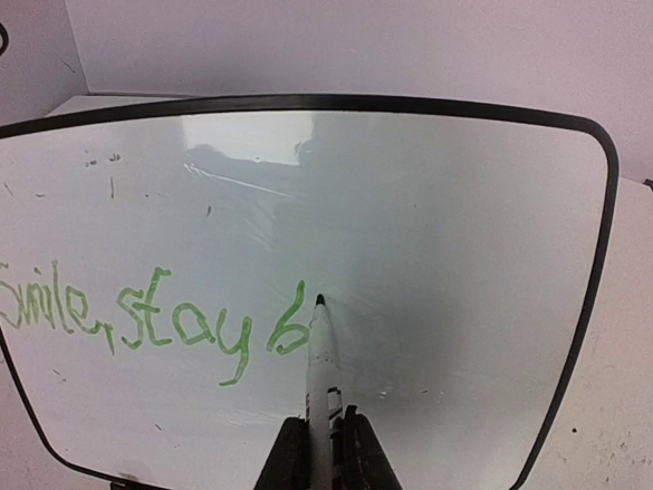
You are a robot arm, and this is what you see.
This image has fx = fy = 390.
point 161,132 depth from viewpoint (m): 0.12
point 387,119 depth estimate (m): 0.12
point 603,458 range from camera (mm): 202
